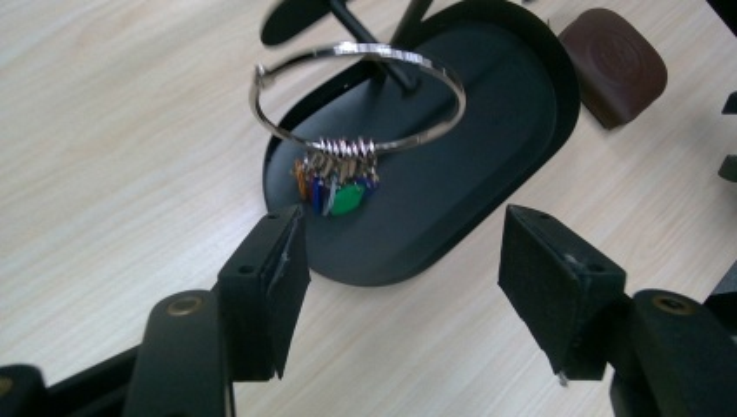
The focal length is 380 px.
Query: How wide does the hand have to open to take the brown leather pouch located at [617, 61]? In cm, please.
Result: about 10.2 centimeters
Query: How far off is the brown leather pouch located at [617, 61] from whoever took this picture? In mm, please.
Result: about 345 millimeters
